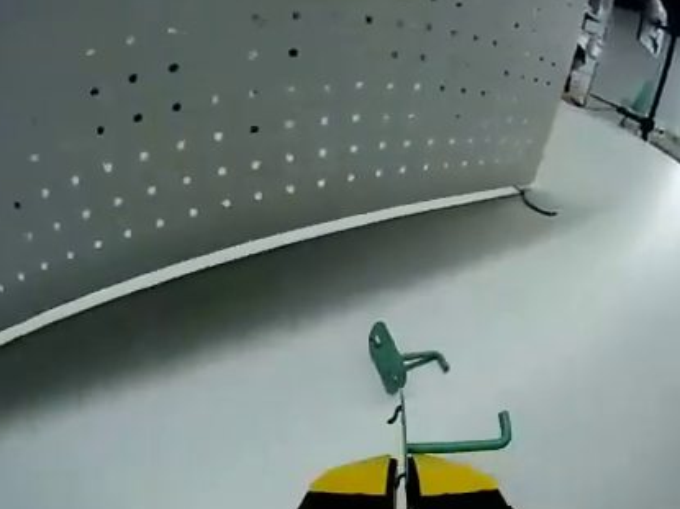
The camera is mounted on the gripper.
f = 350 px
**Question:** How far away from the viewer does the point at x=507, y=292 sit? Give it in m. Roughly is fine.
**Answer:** 0.25 meters.

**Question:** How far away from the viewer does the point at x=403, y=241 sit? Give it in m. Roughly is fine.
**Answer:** 0.30 meters.

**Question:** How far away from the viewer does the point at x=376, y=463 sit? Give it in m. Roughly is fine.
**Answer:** 0.09 meters.

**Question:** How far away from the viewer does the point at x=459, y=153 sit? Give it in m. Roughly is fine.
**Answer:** 0.32 meters.

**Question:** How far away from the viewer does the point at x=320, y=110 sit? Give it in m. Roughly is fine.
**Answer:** 0.23 meters.

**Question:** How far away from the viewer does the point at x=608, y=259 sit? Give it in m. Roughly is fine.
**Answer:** 0.30 meters.

